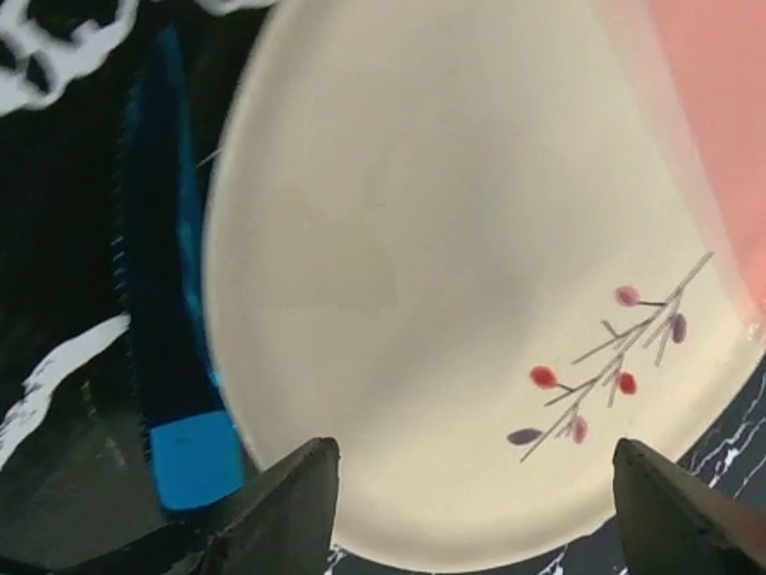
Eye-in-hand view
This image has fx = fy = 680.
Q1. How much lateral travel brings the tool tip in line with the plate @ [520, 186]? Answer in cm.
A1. 1.2 centimetres right, roughly.

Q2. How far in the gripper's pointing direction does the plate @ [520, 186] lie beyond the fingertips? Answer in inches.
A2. About 2.4 inches, forward only.

